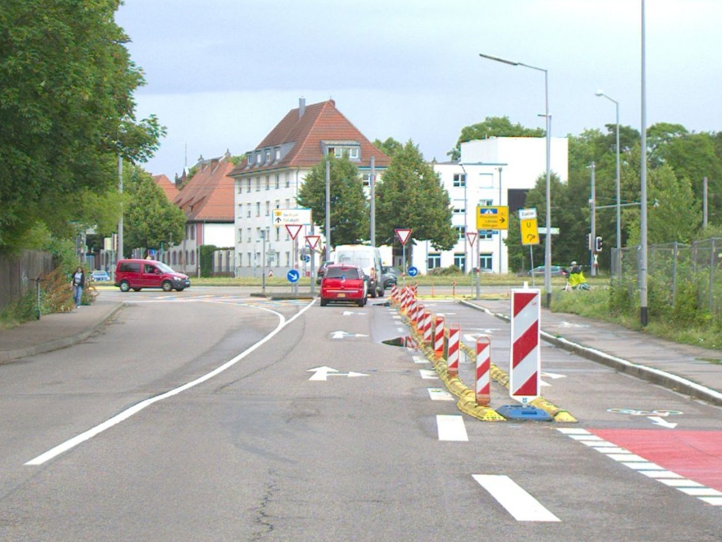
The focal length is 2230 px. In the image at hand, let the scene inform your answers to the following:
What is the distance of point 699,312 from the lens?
162 feet

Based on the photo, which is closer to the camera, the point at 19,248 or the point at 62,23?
the point at 62,23

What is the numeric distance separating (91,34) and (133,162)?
540 inches

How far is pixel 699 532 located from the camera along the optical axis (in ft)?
40.3

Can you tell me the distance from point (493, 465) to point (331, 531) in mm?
4436

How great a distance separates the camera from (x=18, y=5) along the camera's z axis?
37.2 meters

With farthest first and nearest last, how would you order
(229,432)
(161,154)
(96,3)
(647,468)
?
(161,154), (96,3), (229,432), (647,468)

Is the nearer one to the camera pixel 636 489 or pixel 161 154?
pixel 636 489

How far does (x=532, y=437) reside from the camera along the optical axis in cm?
1904

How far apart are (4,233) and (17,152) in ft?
34.9

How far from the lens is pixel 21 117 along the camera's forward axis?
38.5 metres

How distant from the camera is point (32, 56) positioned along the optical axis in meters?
37.1

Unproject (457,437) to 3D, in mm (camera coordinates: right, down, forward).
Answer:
(813, 1390, 18844)

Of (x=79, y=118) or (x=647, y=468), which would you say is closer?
(x=647, y=468)

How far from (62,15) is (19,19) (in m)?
0.72

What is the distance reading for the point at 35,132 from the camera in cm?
4019

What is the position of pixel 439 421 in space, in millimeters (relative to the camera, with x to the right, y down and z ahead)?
(724, 1376, 20578)

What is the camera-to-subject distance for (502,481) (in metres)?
15.2

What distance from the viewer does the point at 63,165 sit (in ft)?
135

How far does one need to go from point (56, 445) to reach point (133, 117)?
27569mm

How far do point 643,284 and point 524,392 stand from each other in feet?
115

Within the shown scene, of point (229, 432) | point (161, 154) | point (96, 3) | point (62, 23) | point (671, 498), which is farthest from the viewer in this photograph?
point (161, 154)

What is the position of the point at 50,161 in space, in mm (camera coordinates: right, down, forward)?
(-5717, -2004, 41018)
